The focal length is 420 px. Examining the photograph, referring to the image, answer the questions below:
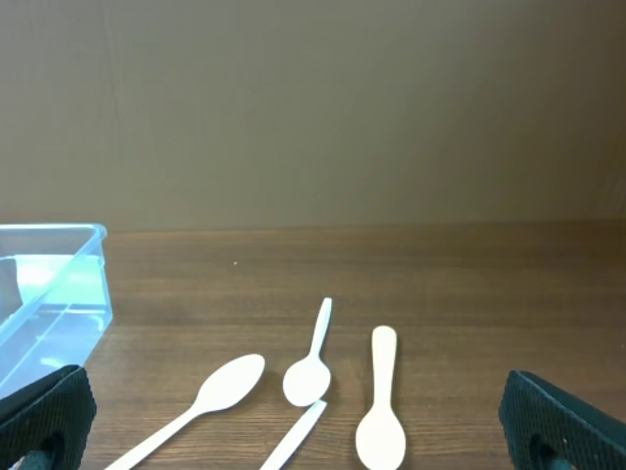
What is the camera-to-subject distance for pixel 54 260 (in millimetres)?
401

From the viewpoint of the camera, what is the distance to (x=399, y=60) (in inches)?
21.17

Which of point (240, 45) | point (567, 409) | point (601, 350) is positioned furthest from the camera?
point (240, 45)

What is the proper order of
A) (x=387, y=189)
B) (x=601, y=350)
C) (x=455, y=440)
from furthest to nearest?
1. (x=387, y=189)
2. (x=601, y=350)
3. (x=455, y=440)

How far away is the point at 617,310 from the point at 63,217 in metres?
0.71

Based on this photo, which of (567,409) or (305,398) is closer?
(567,409)

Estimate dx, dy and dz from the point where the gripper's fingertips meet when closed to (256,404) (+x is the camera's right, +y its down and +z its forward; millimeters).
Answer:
(-41, 98, 235)

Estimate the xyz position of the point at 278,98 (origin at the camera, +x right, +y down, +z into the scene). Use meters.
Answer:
(-0.046, -0.178, 0.549)

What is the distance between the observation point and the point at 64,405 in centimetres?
8.2

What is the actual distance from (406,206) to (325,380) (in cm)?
34.8

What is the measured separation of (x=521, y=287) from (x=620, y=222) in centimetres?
29.7

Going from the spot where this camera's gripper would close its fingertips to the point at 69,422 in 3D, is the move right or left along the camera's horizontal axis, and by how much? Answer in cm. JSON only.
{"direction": "left", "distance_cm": 4.6}

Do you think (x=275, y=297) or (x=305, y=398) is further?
(x=275, y=297)

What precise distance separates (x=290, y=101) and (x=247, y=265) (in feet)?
0.72

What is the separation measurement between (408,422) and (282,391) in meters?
0.10

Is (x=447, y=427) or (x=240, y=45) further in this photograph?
(x=240, y=45)

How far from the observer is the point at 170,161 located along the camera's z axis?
1.892 ft

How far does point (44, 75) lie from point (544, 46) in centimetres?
63.2

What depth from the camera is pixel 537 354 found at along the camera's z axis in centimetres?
38.5

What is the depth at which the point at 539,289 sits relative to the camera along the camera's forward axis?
1.582ft

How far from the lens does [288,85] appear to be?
1.779 ft

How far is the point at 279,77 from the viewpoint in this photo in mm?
537

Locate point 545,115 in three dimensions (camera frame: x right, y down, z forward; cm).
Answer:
(31.5, -16.2, 58.2)

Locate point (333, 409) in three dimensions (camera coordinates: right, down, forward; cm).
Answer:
(1.5, 13.4, 32.6)

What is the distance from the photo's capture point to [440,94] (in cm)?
56.1

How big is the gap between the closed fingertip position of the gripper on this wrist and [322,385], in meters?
0.27

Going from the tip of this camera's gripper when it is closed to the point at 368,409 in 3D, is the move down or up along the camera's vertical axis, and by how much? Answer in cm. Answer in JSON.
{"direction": "down", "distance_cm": 9.9}
